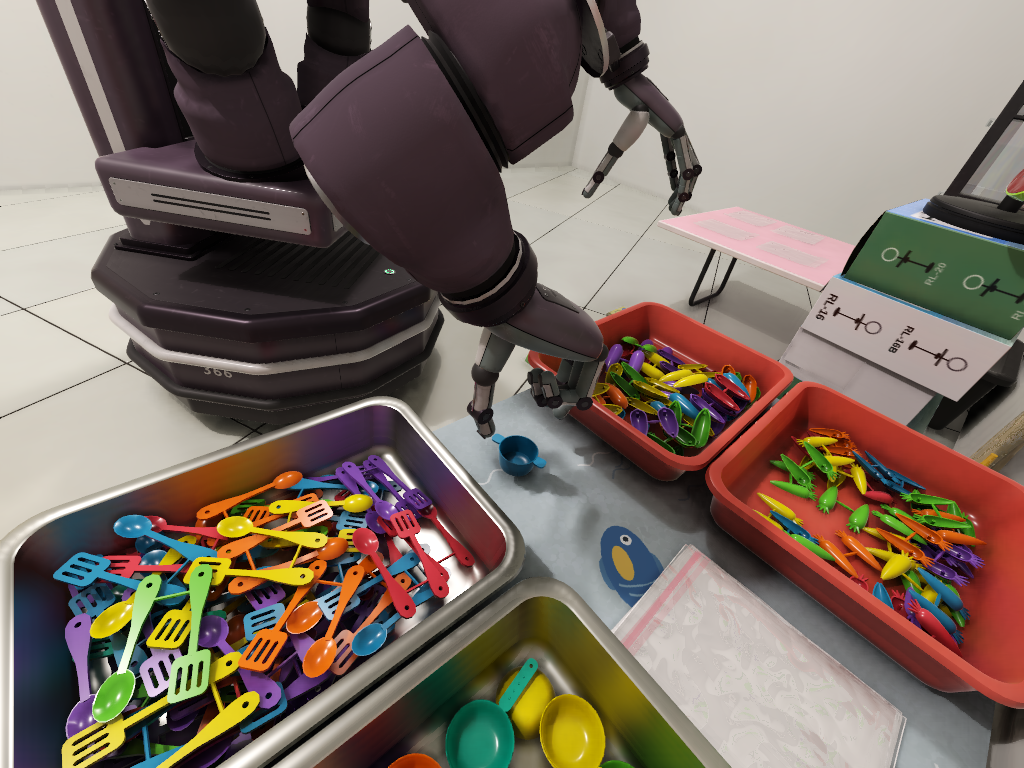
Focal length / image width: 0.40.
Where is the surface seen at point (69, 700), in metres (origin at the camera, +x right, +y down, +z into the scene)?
(-0.251, 0.179, 0.246)

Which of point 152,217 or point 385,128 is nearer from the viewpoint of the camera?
point 385,128

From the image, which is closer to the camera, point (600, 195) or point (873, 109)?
point (873, 109)

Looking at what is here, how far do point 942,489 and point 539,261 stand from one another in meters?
1.343

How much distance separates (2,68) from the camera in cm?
136.2

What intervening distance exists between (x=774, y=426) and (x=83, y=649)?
1.999 ft

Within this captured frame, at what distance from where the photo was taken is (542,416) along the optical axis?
513mm

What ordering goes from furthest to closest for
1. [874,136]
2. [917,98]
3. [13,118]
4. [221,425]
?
1. [874,136]
2. [917,98]
3. [13,118]
4. [221,425]

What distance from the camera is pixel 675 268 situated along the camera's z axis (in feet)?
5.808

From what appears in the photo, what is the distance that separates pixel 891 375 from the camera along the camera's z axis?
2.125 feet

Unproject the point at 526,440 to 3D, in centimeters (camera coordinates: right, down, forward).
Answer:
(1.5, 5.9, 45.1)

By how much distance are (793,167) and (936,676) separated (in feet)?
8.256

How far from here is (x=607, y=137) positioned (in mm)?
2878

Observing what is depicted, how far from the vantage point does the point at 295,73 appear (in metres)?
1.842

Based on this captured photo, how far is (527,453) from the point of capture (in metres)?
0.456

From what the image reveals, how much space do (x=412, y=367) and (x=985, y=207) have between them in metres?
0.911

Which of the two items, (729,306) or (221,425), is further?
(729,306)

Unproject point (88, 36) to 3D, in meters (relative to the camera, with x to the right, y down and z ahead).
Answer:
(-0.559, -0.459, 0.573)

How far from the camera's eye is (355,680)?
237mm

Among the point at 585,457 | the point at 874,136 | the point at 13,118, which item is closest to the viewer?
the point at 585,457

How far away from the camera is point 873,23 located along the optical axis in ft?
5.930

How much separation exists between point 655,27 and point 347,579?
10.390 ft

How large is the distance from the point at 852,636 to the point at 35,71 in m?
2.430
